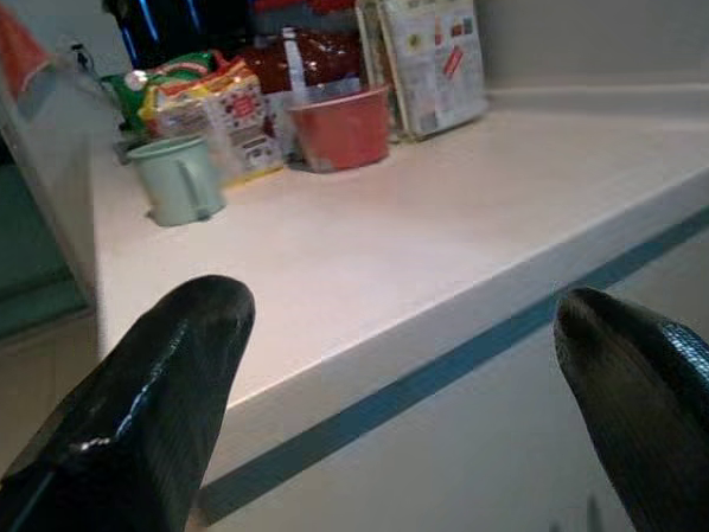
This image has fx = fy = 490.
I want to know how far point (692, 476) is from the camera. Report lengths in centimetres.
6.1 cm.
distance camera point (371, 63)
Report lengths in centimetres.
62.1 cm.
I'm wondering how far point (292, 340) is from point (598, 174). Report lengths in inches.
11.7 in.
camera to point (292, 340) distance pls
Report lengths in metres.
0.261 m.
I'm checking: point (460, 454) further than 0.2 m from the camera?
Yes.
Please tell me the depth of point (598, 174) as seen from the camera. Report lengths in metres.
0.395 m.
